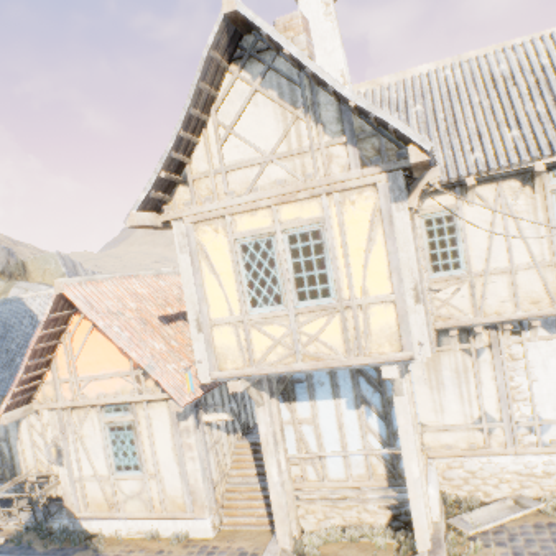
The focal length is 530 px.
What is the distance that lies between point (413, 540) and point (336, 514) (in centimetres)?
170

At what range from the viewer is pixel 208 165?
9.32 m

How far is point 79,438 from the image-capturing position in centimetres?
1271

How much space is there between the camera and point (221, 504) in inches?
489

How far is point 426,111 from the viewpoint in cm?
1226

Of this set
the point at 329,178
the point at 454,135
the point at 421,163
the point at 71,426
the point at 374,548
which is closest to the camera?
the point at 421,163

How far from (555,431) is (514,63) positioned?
8.07 m

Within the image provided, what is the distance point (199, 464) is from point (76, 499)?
3.69 m

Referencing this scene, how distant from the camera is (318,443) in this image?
1124 cm

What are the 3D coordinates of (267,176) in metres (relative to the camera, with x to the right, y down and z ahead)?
(-0.21, -1.71, 9.04)

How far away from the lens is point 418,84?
13006 mm

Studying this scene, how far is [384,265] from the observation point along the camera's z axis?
8633 millimetres

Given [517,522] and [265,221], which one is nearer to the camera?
[265,221]

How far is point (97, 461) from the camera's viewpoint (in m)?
12.6

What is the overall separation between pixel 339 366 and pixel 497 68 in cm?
808

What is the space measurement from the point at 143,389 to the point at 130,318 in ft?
5.51

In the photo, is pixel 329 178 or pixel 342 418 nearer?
pixel 329 178

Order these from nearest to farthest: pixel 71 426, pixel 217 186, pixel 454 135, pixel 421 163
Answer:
pixel 421 163, pixel 217 186, pixel 454 135, pixel 71 426

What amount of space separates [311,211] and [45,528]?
11.1 metres

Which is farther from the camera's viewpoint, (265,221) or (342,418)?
(342,418)

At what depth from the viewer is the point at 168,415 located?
1202cm

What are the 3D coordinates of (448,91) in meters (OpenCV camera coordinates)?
(3.82, -4.22, 12.46)

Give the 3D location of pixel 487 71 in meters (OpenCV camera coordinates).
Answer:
(4.67, -4.62, 12.44)
